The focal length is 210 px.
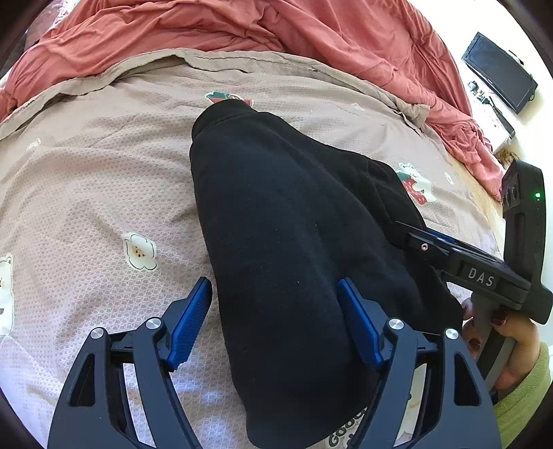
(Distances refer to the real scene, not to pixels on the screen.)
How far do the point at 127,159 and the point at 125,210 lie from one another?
55mm

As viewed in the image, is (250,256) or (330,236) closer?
(250,256)

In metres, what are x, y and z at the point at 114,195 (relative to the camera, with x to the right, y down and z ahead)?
(-0.143, -0.029, 0.149)

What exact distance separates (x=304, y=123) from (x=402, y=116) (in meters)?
0.386

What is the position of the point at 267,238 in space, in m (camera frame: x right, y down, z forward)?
(-0.003, 0.005, 0.101)

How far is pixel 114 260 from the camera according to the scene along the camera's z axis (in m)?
0.126

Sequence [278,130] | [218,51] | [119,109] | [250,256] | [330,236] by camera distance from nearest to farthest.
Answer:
1. [250,256]
2. [330,236]
3. [278,130]
4. [119,109]
5. [218,51]

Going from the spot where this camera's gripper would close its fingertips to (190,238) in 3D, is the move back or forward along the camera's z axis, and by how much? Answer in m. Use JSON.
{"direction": "forward", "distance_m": 0.023}

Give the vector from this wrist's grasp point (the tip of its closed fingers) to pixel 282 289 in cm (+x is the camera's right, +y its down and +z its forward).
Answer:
(0.4, -0.7, -3.9)

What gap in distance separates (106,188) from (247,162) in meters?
0.142

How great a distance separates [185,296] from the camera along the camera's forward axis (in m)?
0.132

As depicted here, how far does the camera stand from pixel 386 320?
2.84 inches

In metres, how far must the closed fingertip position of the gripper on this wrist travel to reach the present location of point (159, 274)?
0.082

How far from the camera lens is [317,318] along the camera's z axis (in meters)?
0.087

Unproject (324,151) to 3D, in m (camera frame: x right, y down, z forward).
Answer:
(0.043, -0.065, 0.169)

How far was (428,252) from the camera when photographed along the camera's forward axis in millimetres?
123

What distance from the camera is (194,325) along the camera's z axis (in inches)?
3.28

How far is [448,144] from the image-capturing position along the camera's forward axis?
0.492m

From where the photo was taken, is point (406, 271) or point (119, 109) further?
point (119, 109)

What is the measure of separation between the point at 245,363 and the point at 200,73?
0.383 m

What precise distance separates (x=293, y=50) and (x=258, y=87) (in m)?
0.215

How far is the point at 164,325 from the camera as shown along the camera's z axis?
6.7 centimetres

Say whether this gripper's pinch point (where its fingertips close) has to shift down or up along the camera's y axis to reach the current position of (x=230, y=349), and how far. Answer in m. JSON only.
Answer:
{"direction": "down", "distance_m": 0.027}

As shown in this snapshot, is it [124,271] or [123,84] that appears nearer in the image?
[124,271]

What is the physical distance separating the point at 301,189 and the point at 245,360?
3.85 inches

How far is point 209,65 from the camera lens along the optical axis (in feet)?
0.915

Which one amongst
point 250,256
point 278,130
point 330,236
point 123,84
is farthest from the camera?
point 123,84
